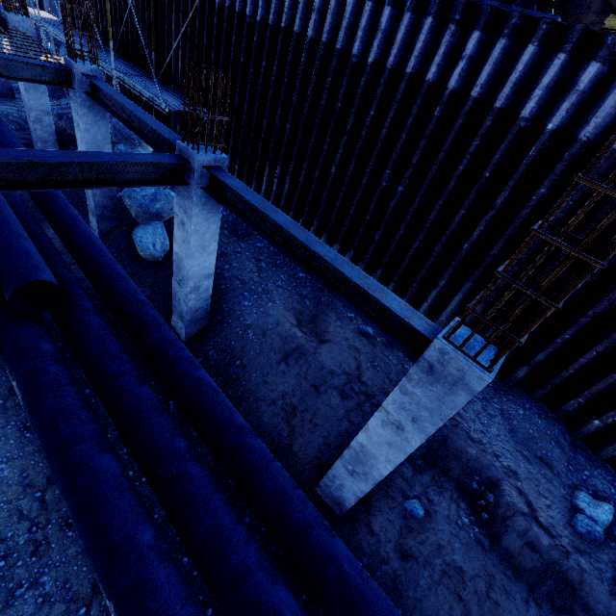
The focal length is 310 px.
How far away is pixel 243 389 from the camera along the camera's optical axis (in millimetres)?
6844

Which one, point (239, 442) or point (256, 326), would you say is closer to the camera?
point (239, 442)

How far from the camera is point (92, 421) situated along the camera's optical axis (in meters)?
4.28

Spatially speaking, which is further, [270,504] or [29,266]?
[29,266]

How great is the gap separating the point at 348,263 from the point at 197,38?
11295 millimetres

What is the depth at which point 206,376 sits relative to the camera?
5.27m

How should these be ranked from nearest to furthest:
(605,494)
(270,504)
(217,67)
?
1. (270,504)
2. (605,494)
3. (217,67)

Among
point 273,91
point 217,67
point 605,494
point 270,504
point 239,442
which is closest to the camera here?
point 270,504

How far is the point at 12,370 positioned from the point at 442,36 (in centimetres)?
934

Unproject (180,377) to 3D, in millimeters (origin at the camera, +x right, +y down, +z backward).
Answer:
(-2103, 1151, -5078)

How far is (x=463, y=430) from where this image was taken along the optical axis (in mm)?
6035

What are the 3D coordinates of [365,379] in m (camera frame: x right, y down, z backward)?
(1.26, 1.57, -6.76)

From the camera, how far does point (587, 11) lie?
659 centimetres

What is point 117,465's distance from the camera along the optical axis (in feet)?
13.1

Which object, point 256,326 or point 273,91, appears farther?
point 273,91

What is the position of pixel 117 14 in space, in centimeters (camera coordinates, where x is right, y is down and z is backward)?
(-800, -1234, -1297)

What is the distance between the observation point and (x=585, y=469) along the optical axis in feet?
19.8

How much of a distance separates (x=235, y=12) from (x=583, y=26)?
8.69 metres

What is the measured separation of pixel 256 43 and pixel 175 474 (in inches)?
424

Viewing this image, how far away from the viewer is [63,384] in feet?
14.6

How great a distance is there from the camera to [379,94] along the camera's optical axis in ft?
22.8

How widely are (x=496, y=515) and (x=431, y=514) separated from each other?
1082mm

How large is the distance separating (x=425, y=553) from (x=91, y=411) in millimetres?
5597
